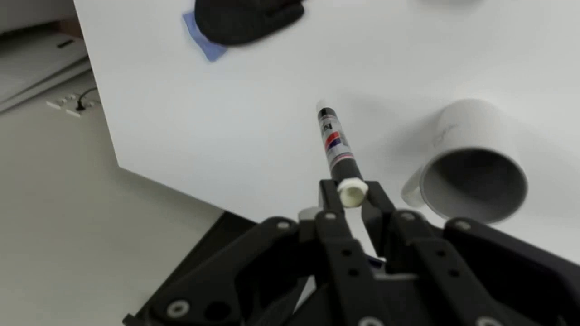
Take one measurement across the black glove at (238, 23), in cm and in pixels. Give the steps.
Real size ≈ 12.7 cm
Endpoints: (196, 23), (293, 23)
Apparent size = 293 - 196 = 97 px
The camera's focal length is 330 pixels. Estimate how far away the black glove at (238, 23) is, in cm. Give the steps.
Depth = focal length · real size / apparent size = 330 · 12.7 / 97 = 43.2 cm
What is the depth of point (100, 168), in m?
1.036
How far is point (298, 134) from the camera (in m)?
0.496
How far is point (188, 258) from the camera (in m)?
0.930
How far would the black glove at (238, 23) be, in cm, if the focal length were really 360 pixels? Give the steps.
Depth = focal length · real size / apparent size = 360 · 12.7 / 97 = 47.1 cm
